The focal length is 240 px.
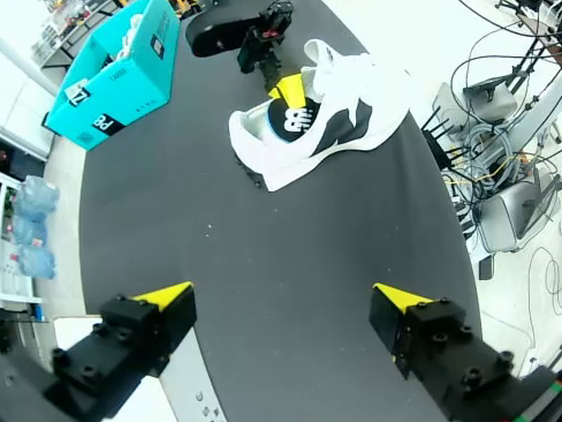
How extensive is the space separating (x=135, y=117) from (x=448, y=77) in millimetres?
1659

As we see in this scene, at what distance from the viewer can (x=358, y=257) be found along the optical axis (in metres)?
0.298

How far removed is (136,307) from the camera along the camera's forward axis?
0.066m

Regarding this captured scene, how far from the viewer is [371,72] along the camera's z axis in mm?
267

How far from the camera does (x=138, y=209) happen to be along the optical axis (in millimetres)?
386

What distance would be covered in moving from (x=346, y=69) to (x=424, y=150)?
0.565ft

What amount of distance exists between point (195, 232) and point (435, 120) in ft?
3.636

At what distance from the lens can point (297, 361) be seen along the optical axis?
280 mm

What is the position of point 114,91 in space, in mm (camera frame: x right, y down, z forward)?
(-324, -229, 347)

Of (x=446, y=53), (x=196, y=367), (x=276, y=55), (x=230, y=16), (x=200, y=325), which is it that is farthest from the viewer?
(x=446, y=53)

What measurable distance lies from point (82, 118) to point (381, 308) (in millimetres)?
593

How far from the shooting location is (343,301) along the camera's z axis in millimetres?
289

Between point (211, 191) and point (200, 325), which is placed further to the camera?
point (211, 191)

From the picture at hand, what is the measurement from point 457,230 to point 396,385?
23.5 centimetres

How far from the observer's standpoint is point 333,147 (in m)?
0.317

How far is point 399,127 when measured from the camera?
328mm

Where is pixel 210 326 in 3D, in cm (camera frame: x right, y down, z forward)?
(-10.2, 16.8, 31.3)

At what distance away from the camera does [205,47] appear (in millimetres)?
228

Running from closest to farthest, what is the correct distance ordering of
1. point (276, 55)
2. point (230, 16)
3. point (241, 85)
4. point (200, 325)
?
point (230, 16), point (276, 55), point (200, 325), point (241, 85)

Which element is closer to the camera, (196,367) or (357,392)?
(357,392)

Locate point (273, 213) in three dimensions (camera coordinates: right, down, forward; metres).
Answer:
(-0.010, 0.004, 0.334)

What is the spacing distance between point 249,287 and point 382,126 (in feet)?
0.955

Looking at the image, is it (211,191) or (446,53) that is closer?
(211,191)
